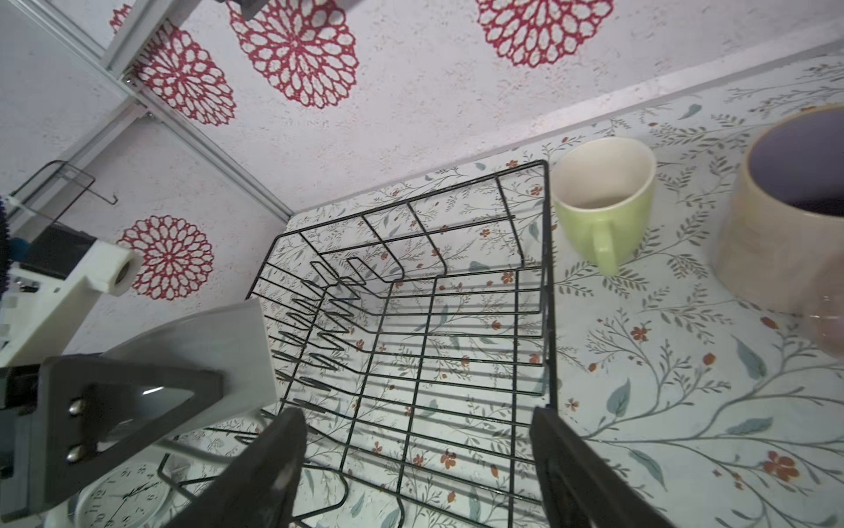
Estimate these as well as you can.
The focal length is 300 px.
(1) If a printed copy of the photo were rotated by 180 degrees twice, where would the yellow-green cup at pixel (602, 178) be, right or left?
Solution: right
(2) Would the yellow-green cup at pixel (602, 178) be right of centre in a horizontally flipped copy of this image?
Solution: no
